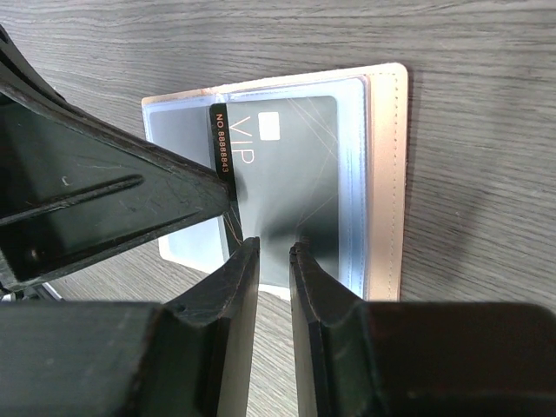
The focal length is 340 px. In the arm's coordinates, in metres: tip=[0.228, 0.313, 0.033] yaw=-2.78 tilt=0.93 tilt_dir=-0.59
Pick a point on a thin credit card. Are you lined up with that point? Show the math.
Thin credit card: pixel (281, 142)
Spot straight below the gripper: (279, 246)
Error right in the image ≈ 0.003 m
Error up in the image ≈ 0.046 m
Image right, in the arm's axes = (cos(yaw), sin(yaw)) = (cos(-2.78), sin(-2.78)) = (-0.935, -0.354)
Image up, in the arm's axes = (-sin(yaw), cos(yaw)) = (0.354, -0.935)
Move = error right × image right + error up × image up = 0.003 × (-0.935, -0.354) + 0.046 × (0.354, -0.935) = (0.013, -0.044) m
Goal = tip + move = (0.228, 0.313) + (0.013, -0.044) = (0.241, 0.269) m
Length of the move = √(0.013² + (-0.044)²) = 0.046 m
Lined up (within 0.02 m)? 0.046 ≥ 0.02, so no
